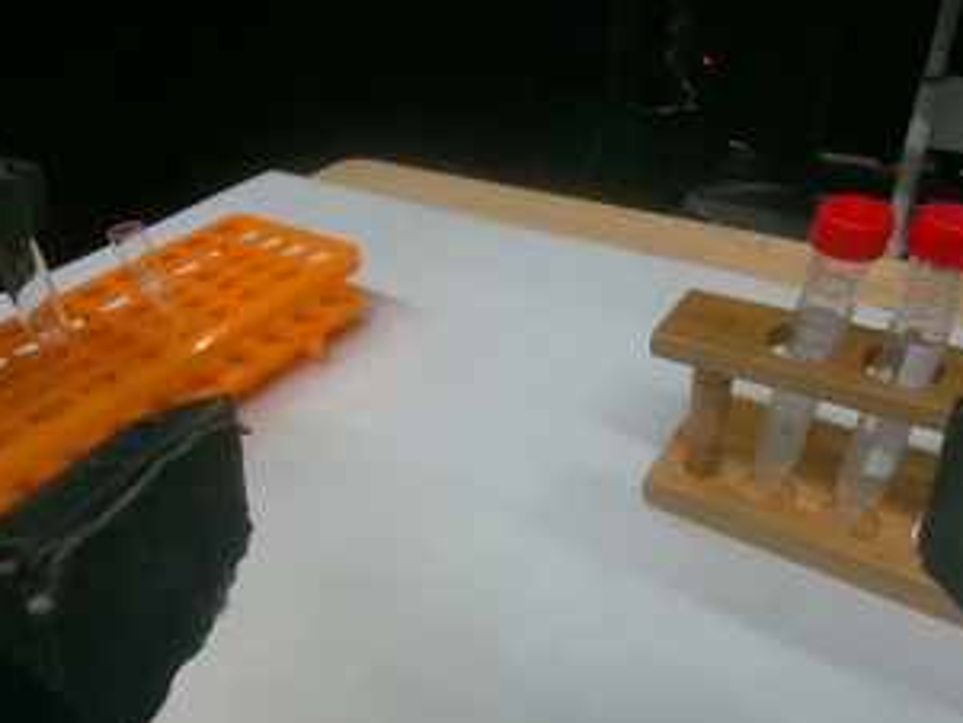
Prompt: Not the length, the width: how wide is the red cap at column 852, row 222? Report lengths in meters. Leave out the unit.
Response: 0.020

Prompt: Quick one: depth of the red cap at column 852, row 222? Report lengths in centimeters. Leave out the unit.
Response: 18.9

